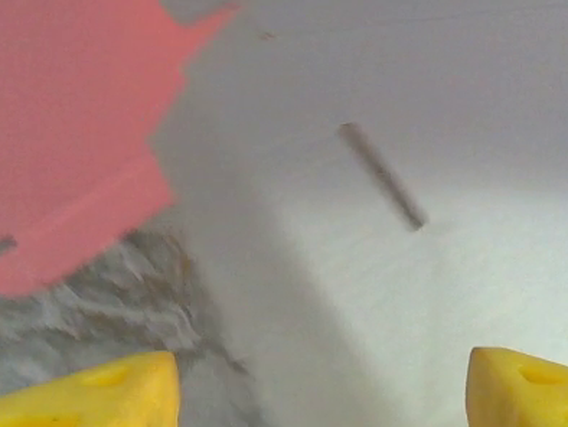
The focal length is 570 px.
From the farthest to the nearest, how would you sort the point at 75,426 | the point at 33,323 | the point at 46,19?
the point at 46,19 > the point at 33,323 > the point at 75,426

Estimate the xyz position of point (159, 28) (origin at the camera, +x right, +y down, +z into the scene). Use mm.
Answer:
(-72, -107, 321)

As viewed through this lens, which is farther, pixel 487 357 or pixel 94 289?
pixel 94 289

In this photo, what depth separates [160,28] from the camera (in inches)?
12.64

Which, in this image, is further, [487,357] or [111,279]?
[111,279]

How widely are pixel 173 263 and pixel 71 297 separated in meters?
0.05

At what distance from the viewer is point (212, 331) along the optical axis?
1.007 ft

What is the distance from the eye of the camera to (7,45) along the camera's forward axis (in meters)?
0.29

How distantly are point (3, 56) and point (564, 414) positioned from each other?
30.4 centimetres

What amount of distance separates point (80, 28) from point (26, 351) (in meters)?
0.17

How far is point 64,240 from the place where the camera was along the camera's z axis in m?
0.29

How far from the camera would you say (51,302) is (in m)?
0.28

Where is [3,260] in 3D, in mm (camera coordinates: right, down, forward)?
(-134, 22, 279)

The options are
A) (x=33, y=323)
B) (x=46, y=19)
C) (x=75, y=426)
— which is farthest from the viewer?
(x=46, y=19)

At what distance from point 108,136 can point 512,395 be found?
0.882 feet

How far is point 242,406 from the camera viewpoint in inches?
12.06

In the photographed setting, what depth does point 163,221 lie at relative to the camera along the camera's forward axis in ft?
1.01

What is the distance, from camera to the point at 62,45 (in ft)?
0.99

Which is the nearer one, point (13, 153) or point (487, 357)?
point (487, 357)

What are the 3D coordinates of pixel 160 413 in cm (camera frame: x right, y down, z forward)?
(-1.8, 3.0, 8.8)

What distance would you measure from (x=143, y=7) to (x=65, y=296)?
6.44 inches

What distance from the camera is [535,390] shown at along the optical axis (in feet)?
0.24

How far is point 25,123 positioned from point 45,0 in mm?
69
